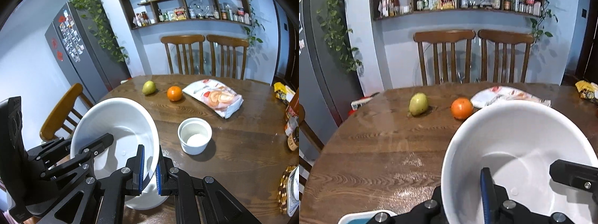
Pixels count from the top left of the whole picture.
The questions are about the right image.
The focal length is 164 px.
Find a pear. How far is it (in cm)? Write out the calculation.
Position in the image: (417, 104)
Endpoints: (419, 92), (419, 116)
Size in pixels = 116 − 92 = 24 px
True size ≈ 6.8 cm
Depth = focal length × true size / size in pixels = 164 × 6.8 / 24 = 46.5 cm
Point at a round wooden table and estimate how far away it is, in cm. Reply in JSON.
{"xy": [378, 149], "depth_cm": 36.2}
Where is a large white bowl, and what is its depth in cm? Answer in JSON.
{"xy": [524, 149], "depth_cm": 14.1}
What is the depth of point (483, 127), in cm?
11.5
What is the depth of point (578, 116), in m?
0.497
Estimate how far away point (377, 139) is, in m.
0.390
